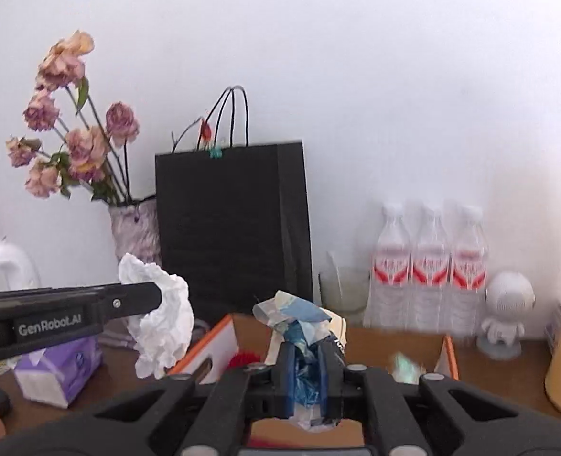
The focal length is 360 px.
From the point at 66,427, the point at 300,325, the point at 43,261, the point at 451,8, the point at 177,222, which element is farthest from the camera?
the point at 43,261

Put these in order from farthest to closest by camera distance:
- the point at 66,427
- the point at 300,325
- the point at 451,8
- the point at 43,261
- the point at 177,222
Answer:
the point at 43,261
the point at 177,222
the point at 451,8
the point at 300,325
the point at 66,427

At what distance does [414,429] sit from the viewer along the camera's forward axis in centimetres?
5.9

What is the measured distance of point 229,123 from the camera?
0.63 metres

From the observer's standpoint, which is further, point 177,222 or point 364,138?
point 177,222

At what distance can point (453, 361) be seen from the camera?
366mm

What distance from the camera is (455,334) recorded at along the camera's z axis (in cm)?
51.4

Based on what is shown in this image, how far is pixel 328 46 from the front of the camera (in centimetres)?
54.0

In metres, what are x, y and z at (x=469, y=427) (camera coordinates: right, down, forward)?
(0.038, 0.039, 0.056)

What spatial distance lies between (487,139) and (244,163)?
0.38 metres

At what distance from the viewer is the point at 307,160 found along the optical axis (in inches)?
23.70

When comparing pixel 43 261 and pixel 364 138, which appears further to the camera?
pixel 43 261

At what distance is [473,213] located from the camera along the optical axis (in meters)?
0.48

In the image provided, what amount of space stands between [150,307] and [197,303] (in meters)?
0.43

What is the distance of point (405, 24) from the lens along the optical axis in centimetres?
48.2

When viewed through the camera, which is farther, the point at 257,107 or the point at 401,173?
the point at 257,107

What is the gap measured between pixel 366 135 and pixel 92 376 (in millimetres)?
601

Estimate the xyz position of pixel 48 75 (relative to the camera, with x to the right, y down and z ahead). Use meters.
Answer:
(-0.338, -0.230, 0.401)

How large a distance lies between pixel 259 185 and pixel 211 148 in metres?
0.11

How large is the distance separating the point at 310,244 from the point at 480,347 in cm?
34.9

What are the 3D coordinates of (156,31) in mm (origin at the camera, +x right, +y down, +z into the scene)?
(-272, -432, 656)

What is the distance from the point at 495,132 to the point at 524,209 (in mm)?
132

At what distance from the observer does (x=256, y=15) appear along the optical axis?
0.57 meters
